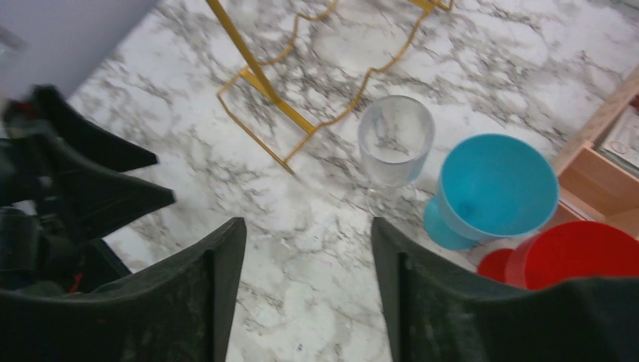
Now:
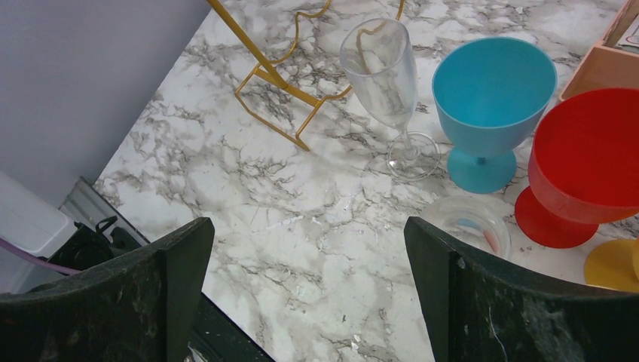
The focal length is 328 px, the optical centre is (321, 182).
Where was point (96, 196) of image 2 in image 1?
hidden
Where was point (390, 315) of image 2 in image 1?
[345, 352]
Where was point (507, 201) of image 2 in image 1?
[471, 262]
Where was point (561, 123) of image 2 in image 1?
[549, 238]
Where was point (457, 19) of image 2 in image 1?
[459, 62]
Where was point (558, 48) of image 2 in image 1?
[545, 120]
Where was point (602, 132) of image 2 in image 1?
[579, 250]
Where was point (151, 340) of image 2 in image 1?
on the gripper
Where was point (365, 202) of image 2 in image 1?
[337, 234]
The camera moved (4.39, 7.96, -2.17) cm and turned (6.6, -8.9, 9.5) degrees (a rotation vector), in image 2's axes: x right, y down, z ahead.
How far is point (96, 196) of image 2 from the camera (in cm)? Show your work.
Same point in image 1: hidden, so can't triangulate
Depth ≈ 65.2 cm
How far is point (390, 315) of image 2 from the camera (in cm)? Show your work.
Same point in image 1: (345, 352)
Lens distortion: small
Without the rotation = (345, 352) rotated by (-6.6, 8.9, -9.5) degrees = (435, 398)
Parallax in y = 398 - 315 = 83 px
Pixels from centre = 398 - 182 = 216 px
Depth = (focal length × move down - pixels from centre × move ahead) / parallax = (328 × 7.96 - 216 × (-2.17)) / 83 = (2610.88 - (-468.72)) / 83 = 3079.6 / 83 = 37.1 cm
